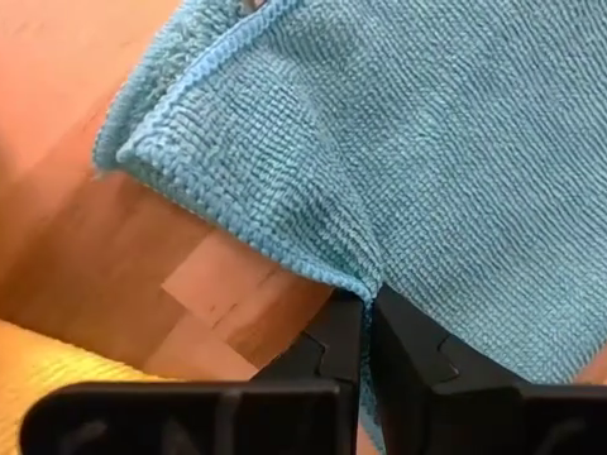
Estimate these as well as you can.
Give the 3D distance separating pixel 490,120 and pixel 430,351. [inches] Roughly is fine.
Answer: 3 in
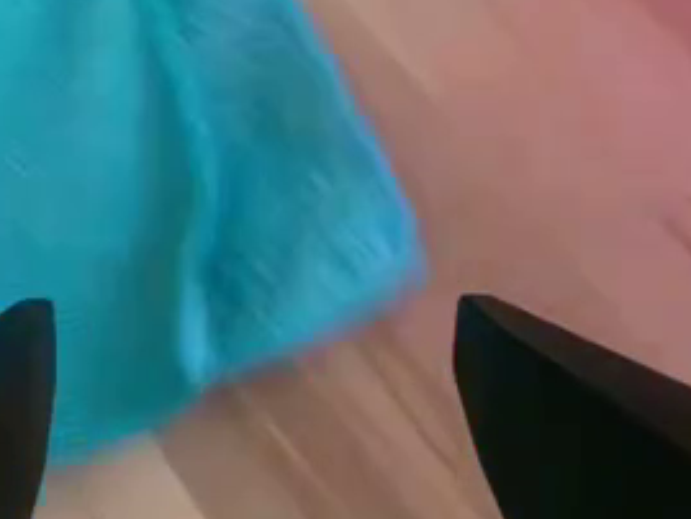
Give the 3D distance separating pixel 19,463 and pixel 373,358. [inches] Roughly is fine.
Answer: 4 in
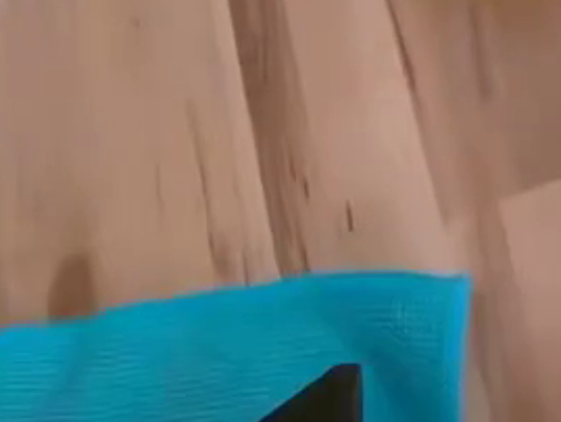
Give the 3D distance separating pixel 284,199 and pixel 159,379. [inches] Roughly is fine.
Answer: 2 in
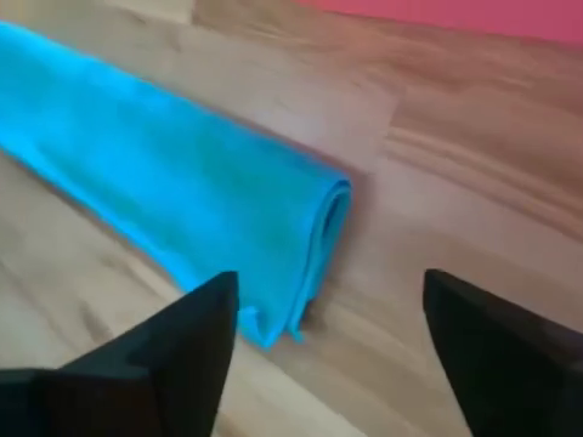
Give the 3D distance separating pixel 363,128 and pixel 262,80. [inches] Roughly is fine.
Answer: 2 in
